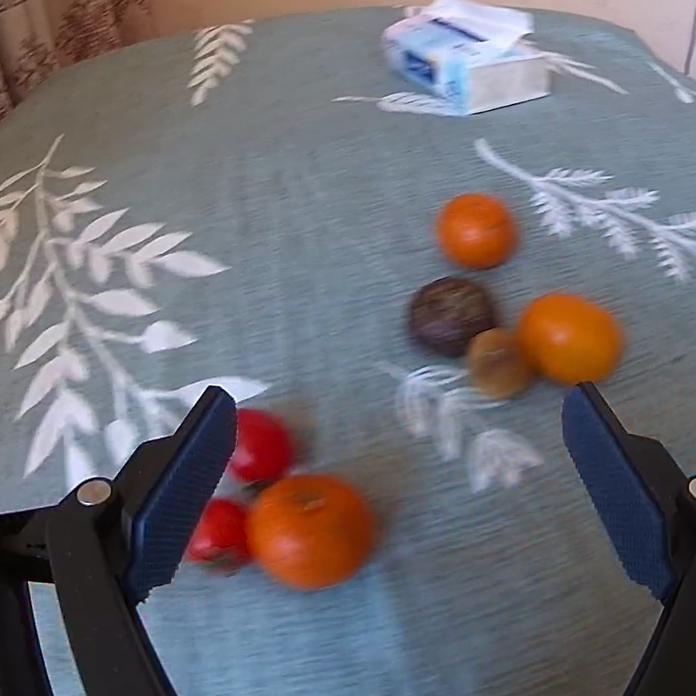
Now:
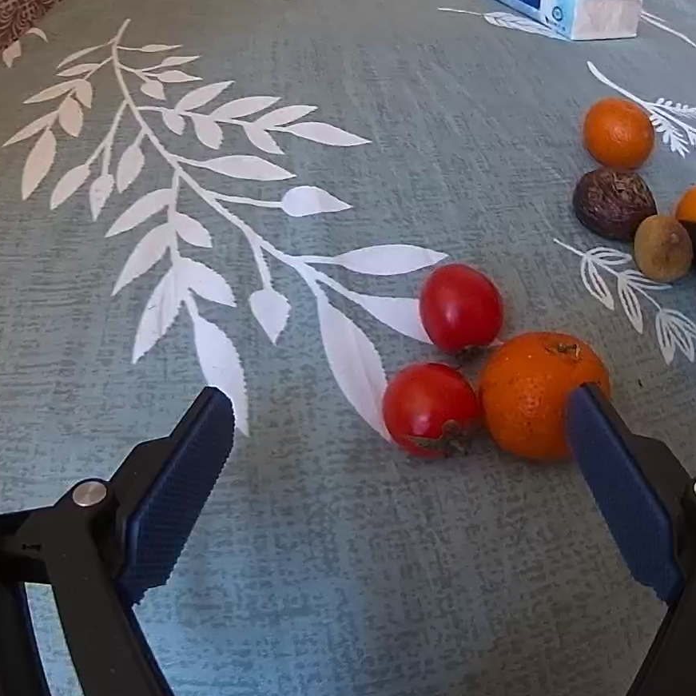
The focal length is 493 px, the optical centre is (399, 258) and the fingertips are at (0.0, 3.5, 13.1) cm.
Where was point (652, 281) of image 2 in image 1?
[485, 398]
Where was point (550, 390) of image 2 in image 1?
[290, 535]
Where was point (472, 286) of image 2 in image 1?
[250, 432]
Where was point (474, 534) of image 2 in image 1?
[247, 638]
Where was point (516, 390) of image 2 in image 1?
[260, 533]
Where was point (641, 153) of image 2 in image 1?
[496, 251]
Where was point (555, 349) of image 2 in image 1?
[295, 501]
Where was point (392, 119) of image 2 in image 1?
[251, 241]
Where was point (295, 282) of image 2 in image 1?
[140, 414]
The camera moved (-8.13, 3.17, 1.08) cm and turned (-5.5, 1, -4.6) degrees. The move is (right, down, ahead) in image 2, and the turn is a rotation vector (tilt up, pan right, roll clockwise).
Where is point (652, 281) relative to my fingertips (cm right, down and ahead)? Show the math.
In image 1: (485, 398)
Lens distortion: too large to triangulate
Depth by eye ≈ 19.0 cm
Right of the camera ≈ 10.8 cm
Down from the camera ≈ 1.0 cm
From the fingertips = (right, down, depth) - fingertips = (10.8, 1.0, 19.0) - (0.0, 3.5, 13.1) = (10.8, -2.5, 5.9) cm
Would closing now pinch that exact spot? no
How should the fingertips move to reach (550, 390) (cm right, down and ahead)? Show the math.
In image 1: (290, 535)
Lens distortion: too large to triangulate
Depth by eye ≈ 12.2 cm
Right of the camera ≈ 4.0 cm
Down from the camera ≈ 3.5 cm
From the fingertips = (right, down, depth) - fingertips = (4.0, 3.5, 12.2) - (0.0, 3.5, 13.1) = (4.0, 0.0, -0.9) cm
Would closing now pinch that exact spot? maybe
